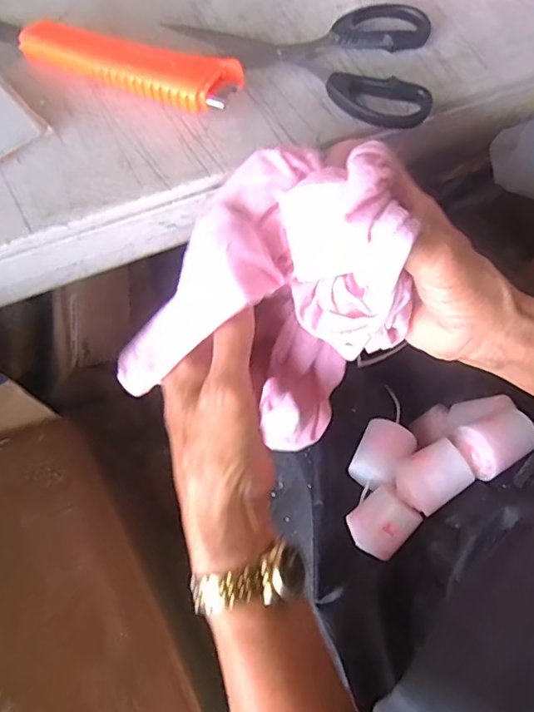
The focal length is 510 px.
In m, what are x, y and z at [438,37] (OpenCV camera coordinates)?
(0.111, -0.206, 0.329)

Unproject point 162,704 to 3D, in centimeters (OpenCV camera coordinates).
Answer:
(-8.0, 26.5, 38.8)

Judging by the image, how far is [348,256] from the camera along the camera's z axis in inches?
9.42

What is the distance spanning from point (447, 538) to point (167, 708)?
0.251 m

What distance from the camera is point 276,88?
0.313 m

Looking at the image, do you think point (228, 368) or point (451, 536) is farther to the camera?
point (451, 536)

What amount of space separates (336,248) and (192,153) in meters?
0.114

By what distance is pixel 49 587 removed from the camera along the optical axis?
1.316ft

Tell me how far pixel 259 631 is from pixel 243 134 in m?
0.269

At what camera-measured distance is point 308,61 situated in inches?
12.46

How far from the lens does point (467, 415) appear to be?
39.2 centimetres

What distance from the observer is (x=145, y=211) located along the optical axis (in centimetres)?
29.0

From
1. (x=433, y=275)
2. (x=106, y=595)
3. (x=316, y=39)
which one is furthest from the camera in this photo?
(x=106, y=595)

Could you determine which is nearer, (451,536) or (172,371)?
(172,371)

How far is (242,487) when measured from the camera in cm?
24.9

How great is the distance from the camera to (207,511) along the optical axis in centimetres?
24.2

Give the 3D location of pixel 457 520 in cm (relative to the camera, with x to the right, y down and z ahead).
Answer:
(12.6, 10.9, 33.7)

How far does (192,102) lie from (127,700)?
416 mm

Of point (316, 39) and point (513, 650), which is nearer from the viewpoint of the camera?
point (513, 650)

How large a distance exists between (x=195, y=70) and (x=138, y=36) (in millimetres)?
70

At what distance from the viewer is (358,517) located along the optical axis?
34.7 centimetres

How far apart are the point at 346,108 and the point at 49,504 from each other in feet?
1.256

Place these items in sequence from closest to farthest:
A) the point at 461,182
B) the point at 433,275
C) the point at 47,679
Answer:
the point at 433,275 < the point at 47,679 < the point at 461,182
